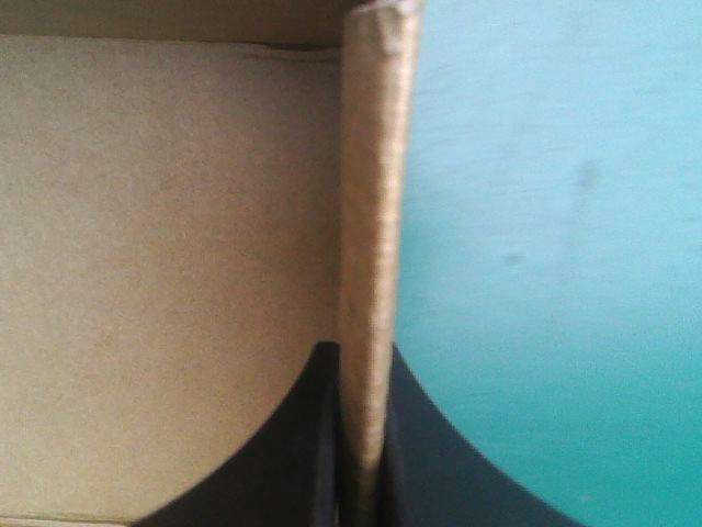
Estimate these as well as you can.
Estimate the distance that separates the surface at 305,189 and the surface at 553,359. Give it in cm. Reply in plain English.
distance from the surface at 305,189 to the surface at 553,359 is roughly 11.6 centimeters

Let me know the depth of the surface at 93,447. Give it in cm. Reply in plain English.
The surface at 93,447 has a depth from the camera of 21.2 centimeters.

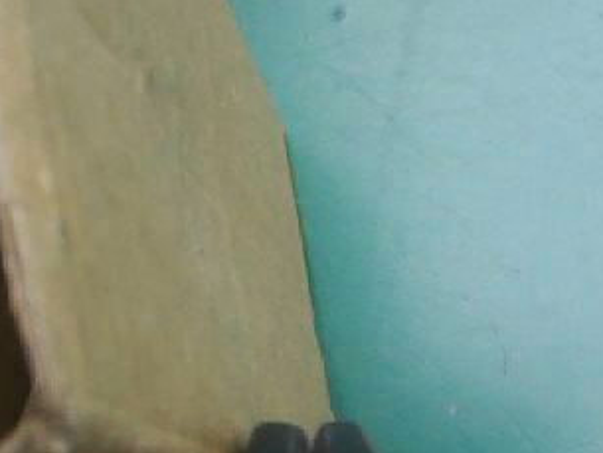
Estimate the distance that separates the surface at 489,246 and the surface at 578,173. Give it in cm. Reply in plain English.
distance from the surface at 489,246 to the surface at 578,173 is roughly 2.9 centimeters

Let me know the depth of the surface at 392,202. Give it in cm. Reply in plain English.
The surface at 392,202 has a depth from the camera of 25.6 centimeters.

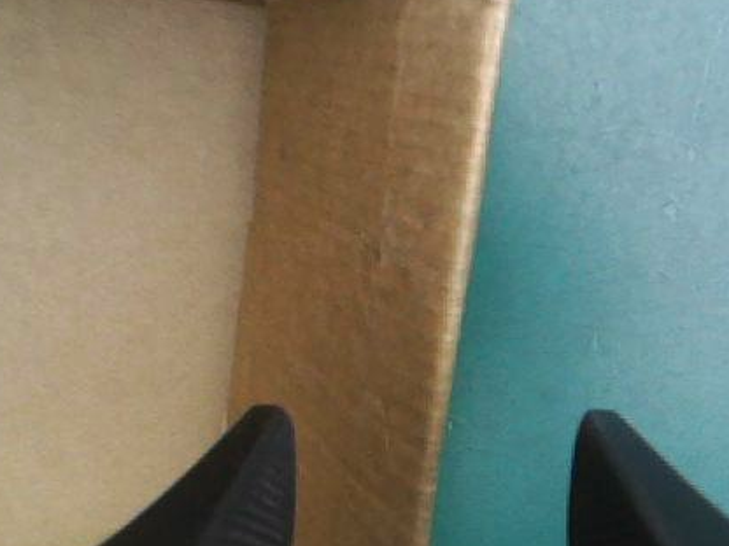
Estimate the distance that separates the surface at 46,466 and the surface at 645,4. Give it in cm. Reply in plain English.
distance from the surface at 46,466 to the surface at 645,4 is roughly 21.7 centimeters

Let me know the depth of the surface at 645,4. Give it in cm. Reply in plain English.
The surface at 645,4 has a depth from the camera of 23.2 centimeters.

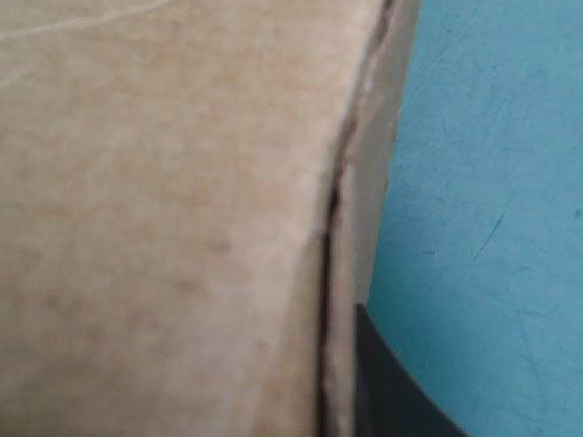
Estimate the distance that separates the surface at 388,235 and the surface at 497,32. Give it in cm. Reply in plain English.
distance from the surface at 388,235 to the surface at 497,32 is roughly 12.2 centimeters

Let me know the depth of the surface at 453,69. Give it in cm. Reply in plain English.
The surface at 453,69 has a depth from the camera of 31.2 centimeters.

